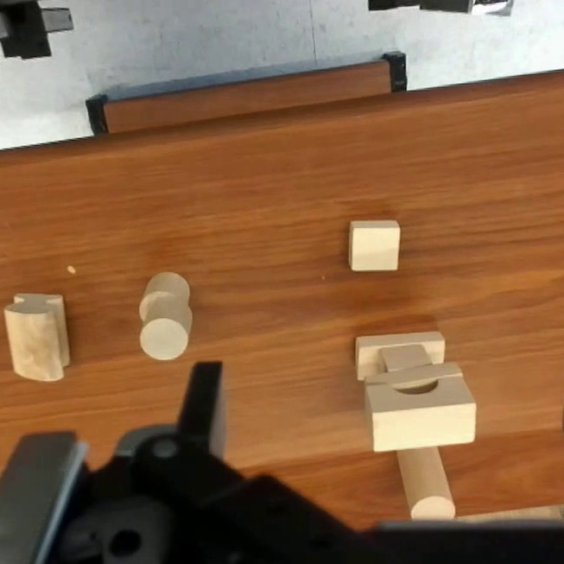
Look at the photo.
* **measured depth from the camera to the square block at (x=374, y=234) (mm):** 408
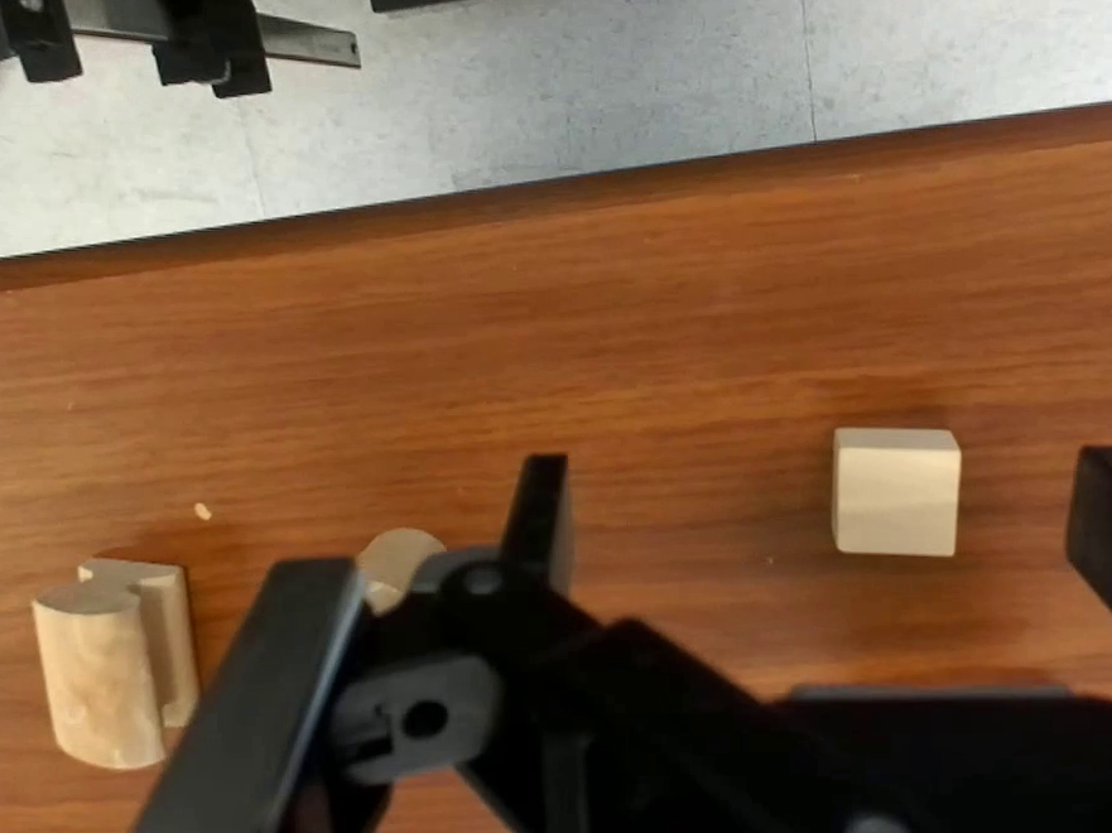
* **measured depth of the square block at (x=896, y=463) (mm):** 239
